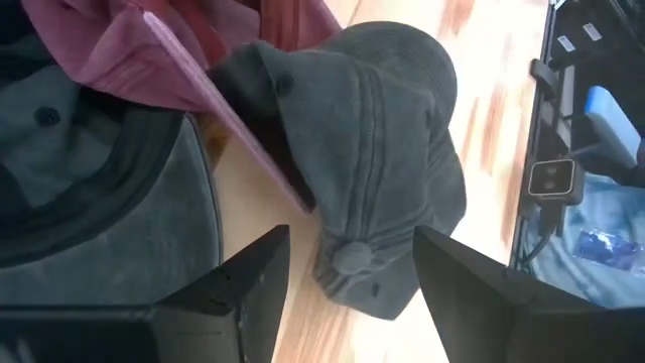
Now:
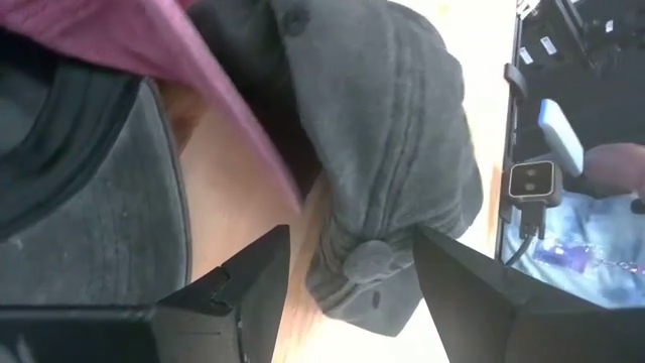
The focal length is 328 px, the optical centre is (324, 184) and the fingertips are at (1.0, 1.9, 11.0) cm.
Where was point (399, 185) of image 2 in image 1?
[371, 199]
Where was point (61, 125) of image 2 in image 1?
[129, 152]
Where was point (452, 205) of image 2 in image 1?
[417, 213]
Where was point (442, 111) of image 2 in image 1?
[402, 141]
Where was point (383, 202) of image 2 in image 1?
[360, 213]
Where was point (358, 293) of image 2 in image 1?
[351, 284]
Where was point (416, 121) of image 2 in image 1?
[379, 151]
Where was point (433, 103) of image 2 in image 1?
[393, 136]
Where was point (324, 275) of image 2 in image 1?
[323, 268]
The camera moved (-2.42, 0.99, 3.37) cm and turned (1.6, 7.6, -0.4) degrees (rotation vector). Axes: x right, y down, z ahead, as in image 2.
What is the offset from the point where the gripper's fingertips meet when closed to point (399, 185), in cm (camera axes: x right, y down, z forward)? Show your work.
In image 1: (371, 199)
Lens distortion: small
With the camera's turn undone = (371, 199) rotated by (-1.6, -7.6, 0.4) degrees = (327, 208)
Shift in x = 327 - 399 = -72 px
Pixels from centre = 327 - 324 = 3 px
Depth = (focal length · move right - pixels from centre · move ahead) / shift = (328 · (-2.42) - 3 · 3.37) / (-72) = (-793.76 - 10.11) / (-72) = -803.87 / (-72) = 11.2 cm
Right of the camera = (x - centre x) · depth / focal length = (399 - 324) · 11.2 / 328 = 2.6 cm
Down from the camera = (y - centre y) · depth / focal length = (185 - 184) · 11.2 / 328 = 0.0 cm
From the fingertips = (right, down, depth) - fingertips = (2.6, 0.0, 11.2) - (1.0, 1.9, 11.0) = (1.6, -1.9, 0.2) cm
Is that point where the fingertips would close? maybe
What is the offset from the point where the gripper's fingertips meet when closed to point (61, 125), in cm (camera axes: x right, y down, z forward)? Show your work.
In image 1: (129, 152)
Lens distortion: small
With the camera's turn undone = (129, 152) rotated by (-1.6, -7.6, 0.4) degrees = (66, 157)
Shift in y = 157 - 125 = 32 px
Pixels from centre = 157 - 184 = -27 px
Depth = (focal length · move down - pixels from centre · move ahead) / shift = (328 · 0.99 - (-27) · 3.37) / 32 = (324.72 - (-90.99)) / 32 = 415.71 / 32 = 13.0 cm
Right of the camera ≈ -10.6 cm
Down from the camera ≈ -2.4 cm
From the fingertips = (right, down, depth) - fingertips = (-10.6, -2.4, 13.0) - (1.0, 1.9, 11.0) = (-11.6, -4.3, 2.0) cm
Is that point where the fingertips would close? no
